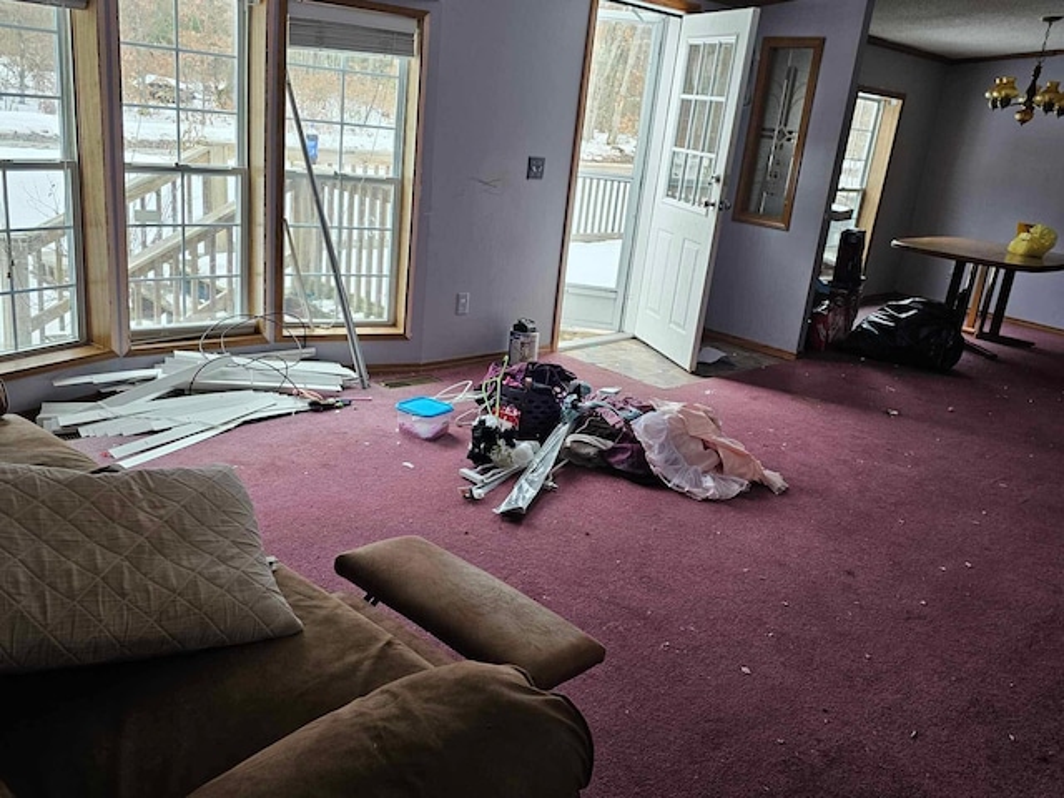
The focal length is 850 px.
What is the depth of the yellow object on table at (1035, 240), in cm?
584.0
